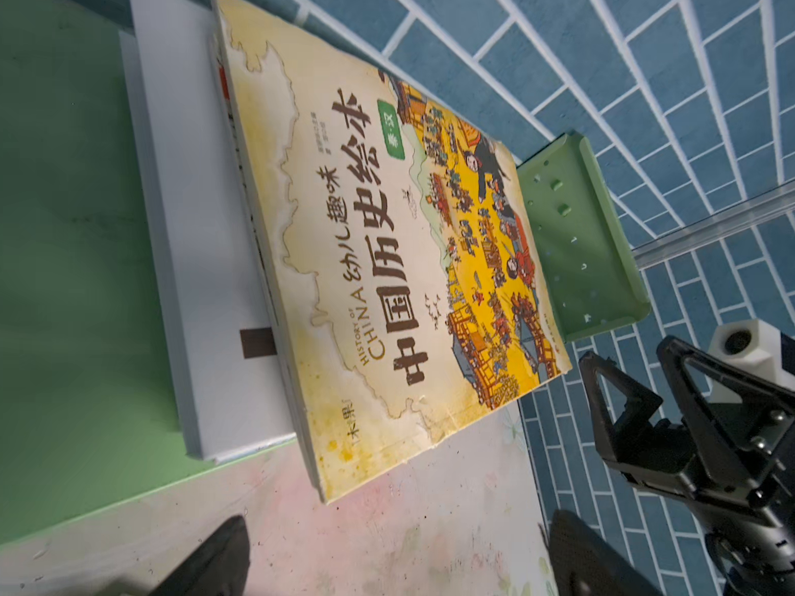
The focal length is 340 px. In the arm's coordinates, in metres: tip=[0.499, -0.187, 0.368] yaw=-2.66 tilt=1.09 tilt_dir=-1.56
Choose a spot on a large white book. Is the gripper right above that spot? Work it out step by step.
Large white book: at (197, 233)
Spot straight below the gripper: (166, 502)
Gap right in the image ≈ -0.061 m (as if seen from straight overhead; perspective puts the point's pixel right of the landing spot)
Gap up in the image ≈ 0.086 m
Image right, in the arm's axes = (cos(yaw), sin(yaw)) = (cos(-2.66), sin(-2.66)) = (-0.886, -0.463)
Image up, in the arm's axes = (-sin(yaw), cos(yaw)) = (0.463, -0.886)
Move = gap right · image right + gap up · image up = -0.061 · (-0.886, -0.463) + 0.086 · (0.463, -0.886) = (0.094, -0.048) m
Goal = tip + move = (0.499, -0.187) + (0.094, -0.048) = (0.593, -0.235) m
Distance to move = √(0.094² + (-0.048)²) = 0.106 m
Lined up (within 0.02 m)? 0.106 ≥ 0.02, so no
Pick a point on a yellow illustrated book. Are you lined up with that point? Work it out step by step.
Yellow illustrated book: at (389, 259)
Spot straight below the gripper: (166, 502)
Gap right in the image ≈ 0.019 m
Gap up in the image ≈ 0.105 m
Image right, in the arm's axes = (cos(yaw), sin(yaw)) = (cos(-2.66), sin(-2.66)) = (-0.886, -0.463)
Image up, in the arm's axes = (-sin(yaw), cos(yaw)) = (0.463, -0.886)
Move = gap right · image right + gap up · image up = 0.019 · (-0.886, -0.463) + 0.105 · (0.463, -0.886) = (0.032, -0.102) m
Goal = tip + move = (0.499, -0.187) + (0.032, -0.102) = (0.531, -0.289) m
Distance to move = √(0.032² + (-0.102)²) = 0.107 m
Lined up (within 0.02 m)? 0.107 ≥ 0.02, so no
